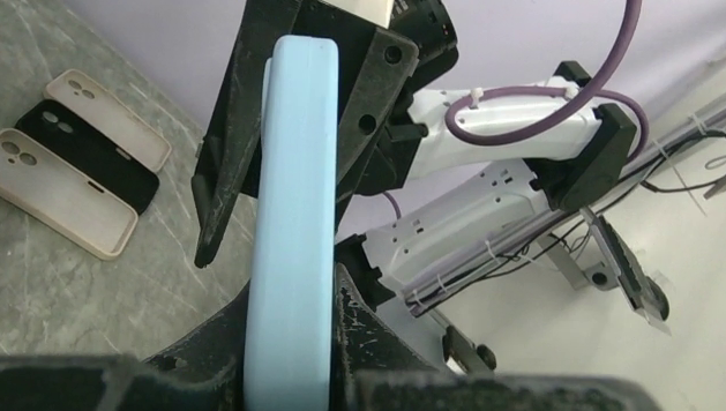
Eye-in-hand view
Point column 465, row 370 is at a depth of 93 cm.
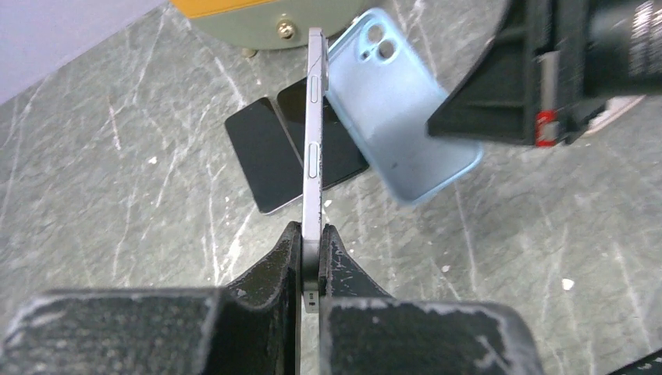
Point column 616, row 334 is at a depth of 29 cm.
